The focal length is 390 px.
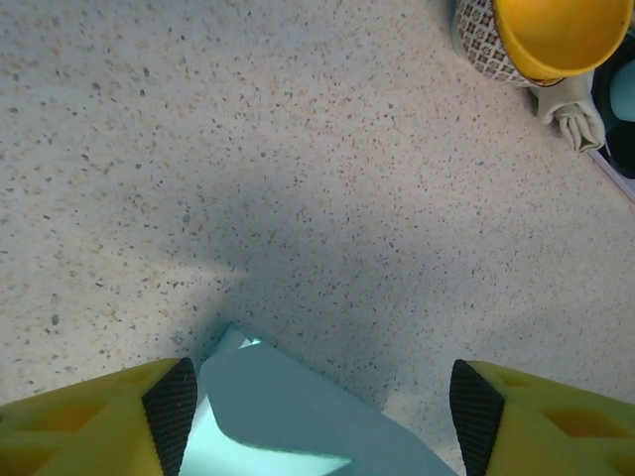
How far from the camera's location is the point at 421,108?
12.02 inches

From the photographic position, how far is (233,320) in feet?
0.808

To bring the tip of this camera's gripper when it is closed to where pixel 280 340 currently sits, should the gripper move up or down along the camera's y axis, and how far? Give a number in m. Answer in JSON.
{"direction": "down", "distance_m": 0.036}

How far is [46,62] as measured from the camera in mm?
191

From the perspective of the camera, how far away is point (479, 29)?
26.5cm

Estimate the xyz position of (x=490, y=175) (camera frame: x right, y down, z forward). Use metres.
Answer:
(0.157, -0.057, 0.349)

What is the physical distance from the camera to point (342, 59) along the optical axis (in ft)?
0.884

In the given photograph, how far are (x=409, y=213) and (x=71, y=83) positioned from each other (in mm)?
236

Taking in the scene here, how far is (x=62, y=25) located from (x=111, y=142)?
0.060 metres

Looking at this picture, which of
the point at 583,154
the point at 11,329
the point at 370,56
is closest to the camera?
the point at 11,329

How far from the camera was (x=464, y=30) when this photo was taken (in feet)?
0.924

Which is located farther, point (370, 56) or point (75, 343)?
point (370, 56)

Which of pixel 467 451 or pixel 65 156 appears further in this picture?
pixel 65 156

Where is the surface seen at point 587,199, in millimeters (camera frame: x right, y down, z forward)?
(302, -42, 427)

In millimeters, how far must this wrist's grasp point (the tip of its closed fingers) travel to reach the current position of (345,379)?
211

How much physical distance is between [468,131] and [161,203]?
25.7 centimetres

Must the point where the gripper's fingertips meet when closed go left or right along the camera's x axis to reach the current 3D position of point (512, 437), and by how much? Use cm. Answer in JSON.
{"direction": "right", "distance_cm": 3.2}

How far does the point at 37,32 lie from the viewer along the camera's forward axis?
18.8 centimetres

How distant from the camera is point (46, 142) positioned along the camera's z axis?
193 millimetres

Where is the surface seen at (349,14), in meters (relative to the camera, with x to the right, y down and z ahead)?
(0.023, -0.157, 0.269)

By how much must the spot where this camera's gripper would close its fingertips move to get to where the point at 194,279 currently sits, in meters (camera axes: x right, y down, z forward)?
(-0.075, -0.009, 0.140)

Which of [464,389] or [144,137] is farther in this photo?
[144,137]

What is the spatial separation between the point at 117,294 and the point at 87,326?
2.2 centimetres

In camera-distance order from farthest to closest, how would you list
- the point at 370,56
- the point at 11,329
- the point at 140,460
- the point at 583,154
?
1. the point at 583,154
2. the point at 370,56
3. the point at 11,329
4. the point at 140,460

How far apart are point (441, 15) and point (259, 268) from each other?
0.248 metres

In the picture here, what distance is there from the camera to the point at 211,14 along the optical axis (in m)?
0.226

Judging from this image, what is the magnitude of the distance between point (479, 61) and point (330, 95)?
0.388 ft
